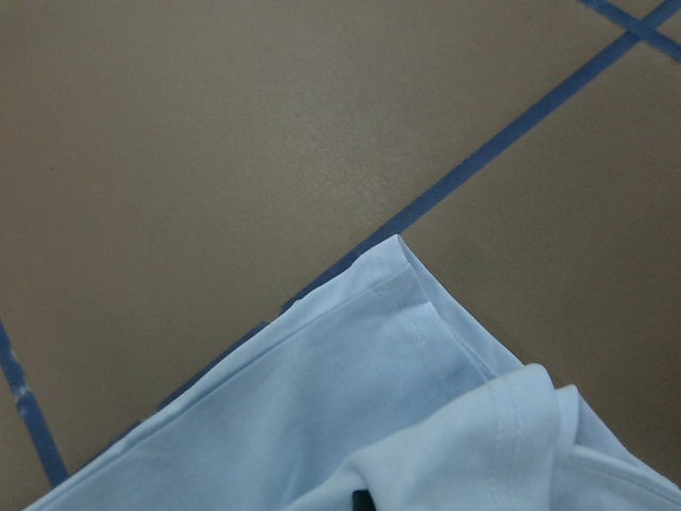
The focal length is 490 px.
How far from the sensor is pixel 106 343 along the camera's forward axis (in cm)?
26.4

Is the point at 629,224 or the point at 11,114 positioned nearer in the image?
the point at 629,224

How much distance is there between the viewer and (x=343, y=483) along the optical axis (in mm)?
174

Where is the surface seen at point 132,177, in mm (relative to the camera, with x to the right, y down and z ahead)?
(-131, -48, 308)

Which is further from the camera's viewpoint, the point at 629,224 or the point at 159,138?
the point at 159,138

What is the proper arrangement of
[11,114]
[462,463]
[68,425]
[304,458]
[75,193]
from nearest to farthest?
[462,463] → [304,458] → [68,425] → [75,193] → [11,114]

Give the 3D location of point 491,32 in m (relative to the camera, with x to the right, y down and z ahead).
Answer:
(0.091, -0.135, 0.299)

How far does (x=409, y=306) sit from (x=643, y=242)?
11.5cm

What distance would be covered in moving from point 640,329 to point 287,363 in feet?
0.531

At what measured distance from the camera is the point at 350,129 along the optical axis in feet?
0.954

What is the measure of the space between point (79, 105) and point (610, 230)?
343 mm

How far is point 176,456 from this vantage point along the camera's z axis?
23.2 cm

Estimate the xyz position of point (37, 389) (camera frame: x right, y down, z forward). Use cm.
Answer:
(-16.2, 7.2, 26.1)

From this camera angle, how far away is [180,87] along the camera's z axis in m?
0.331

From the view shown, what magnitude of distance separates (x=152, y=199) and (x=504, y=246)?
0.204 metres

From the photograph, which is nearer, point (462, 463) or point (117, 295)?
point (462, 463)

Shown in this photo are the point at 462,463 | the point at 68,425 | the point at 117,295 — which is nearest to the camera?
the point at 462,463

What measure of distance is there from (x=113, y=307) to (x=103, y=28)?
230 millimetres

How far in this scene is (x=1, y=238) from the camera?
30.8 centimetres

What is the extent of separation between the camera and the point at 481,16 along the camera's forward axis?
306mm

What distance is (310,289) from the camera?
255 millimetres

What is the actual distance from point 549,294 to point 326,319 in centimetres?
10.7

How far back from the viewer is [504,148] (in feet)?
0.876
